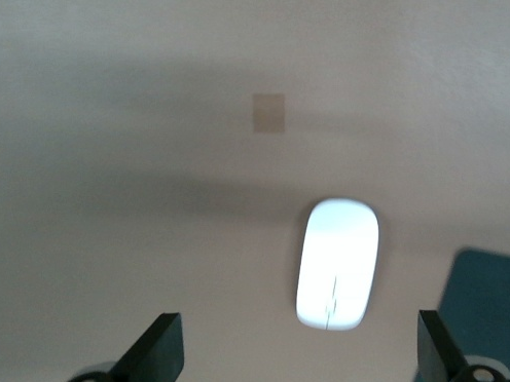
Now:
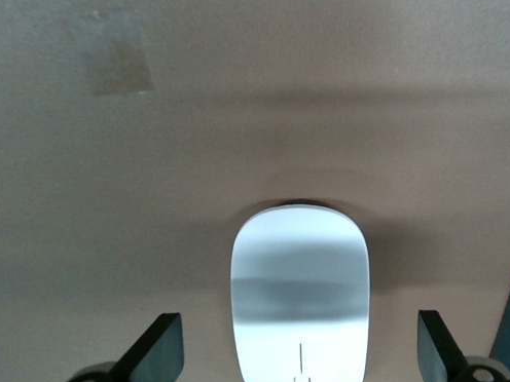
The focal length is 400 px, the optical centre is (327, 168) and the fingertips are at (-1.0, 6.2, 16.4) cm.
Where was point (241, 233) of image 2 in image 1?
[313, 211]
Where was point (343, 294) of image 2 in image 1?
[363, 253]
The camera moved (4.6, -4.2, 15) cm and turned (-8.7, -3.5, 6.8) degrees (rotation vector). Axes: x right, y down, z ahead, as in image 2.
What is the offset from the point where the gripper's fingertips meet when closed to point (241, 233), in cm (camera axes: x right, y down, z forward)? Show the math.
Match in image 1: (313, 211)
Lens distortion: small
Corrected for the turn = (313, 211) rotated by (8.7, 3.5, -6.8) degrees = (339, 150)
Shift in x = 339 - 241 = 98 px
Pixels from centre = 339 - 327 = 12 px
Depth = (focal length * move right - pixels from centre * move ahead) / shift = (400 * 4.6 - 12 * 15) / 98 = (1840 - 180) / 98 = 1660 / 98 = 16.9 cm
Right of the camera = (x - centre x) * depth / focal length = (241 - 327) * 16.9 / 400 = -3.6 cm
Down from the camera = (y - centre y) * depth / focal length = (233 - 168) * 16.9 / 400 = 2.7 cm
From the fingertips = (right, down, depth) - fingertips = (-3.6, 2.7, 16.9) - (-1.0, 6.2, 16.4) = (-2.6, -3.5, 0.5) cm
Between the fingers? no
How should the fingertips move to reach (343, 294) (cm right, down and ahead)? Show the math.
Match in image 1: (363, 253)
Lens distortion: small
Corrected for the turn = (363, 253) rotated by (8.7, 3.5, -6.8) degrees = (393, 185)
Shift in y = 185 - 294 = -109 px
Pixels from centre = 185 - 168 = 17 px
Depth = (focal length * move down - pixels from centre * move ahead) / shift = (400 * (-4.2) - 17 * 15) / (-109) = (-1680 - 255) / (-109) = -1935 / (-109) = 17.8 cm
Right of the camera = (x - centre x) * depth / focal length = (343 - 327) * 17.8 / 400 = 0.7 cm
Down from the camera = (y - centre y) * depth / focal length = (294 - 168) * 17.8 / 400 = 5.6 cm
From the fingertips = (right, down, depth) - fingertips = (0.7, 5.6, 17.8) - (-1.0, 6.2, 16.4) = (1.7, -0.6, 1.4) cm
Between the fingers? maybe
